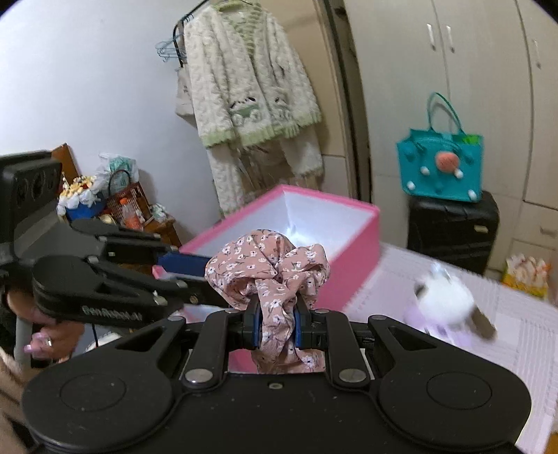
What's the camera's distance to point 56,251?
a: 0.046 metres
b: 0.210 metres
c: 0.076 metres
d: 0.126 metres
d: 0.126 metres
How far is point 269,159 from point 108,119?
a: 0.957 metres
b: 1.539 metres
a: 0.957 metres
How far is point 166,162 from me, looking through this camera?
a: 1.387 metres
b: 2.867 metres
a: 1.387 metres
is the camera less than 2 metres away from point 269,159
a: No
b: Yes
b: Yes
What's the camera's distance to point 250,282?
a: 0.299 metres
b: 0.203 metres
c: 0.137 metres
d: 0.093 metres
c: 0.137 metres
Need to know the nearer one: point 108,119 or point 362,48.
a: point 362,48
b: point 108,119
a: point 362,48
